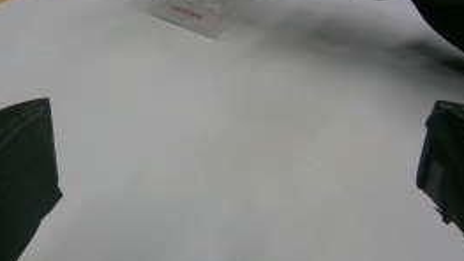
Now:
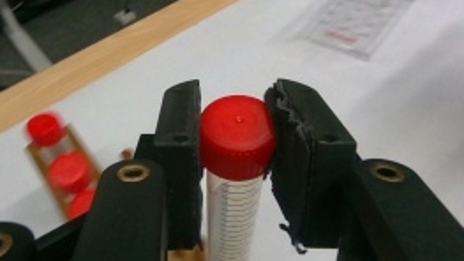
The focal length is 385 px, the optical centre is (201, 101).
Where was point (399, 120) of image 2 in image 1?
[240, 99]
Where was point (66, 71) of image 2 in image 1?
out of view
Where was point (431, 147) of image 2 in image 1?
[270, 126]
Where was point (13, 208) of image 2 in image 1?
out of view
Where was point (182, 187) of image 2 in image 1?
on the gripper
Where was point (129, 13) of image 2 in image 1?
out of view
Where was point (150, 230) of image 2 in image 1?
on the gripper
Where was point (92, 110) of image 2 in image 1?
out of view
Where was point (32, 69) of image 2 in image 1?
out of view
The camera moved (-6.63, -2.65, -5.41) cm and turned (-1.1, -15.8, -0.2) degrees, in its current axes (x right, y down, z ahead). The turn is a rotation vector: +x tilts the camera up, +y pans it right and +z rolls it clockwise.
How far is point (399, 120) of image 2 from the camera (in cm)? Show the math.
In image 1: (240, 99)
Lens distortion: small
Corrected for the turn = (240, 99) rotated by (1.1, 15.8, 0.2) degrees = (353, 92)
Disparity in x = 353 − 399 = -46 px
Pixels from centre = 353 − 201 = 152 px
Depth = (focal length × move right − pixels from centre × move ahead) ÷ disparity = (385 × (-6.63) − 152 × (-5.41)) ÷ (-46) = (-2552.55 − (-822.32)) ÷ (-46) = -1730.23 ÷ (-46) = 37.6 cm
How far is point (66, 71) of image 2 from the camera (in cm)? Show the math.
In image 1: out of view, so can't triangulate
Depth ≈ 50.9 cm
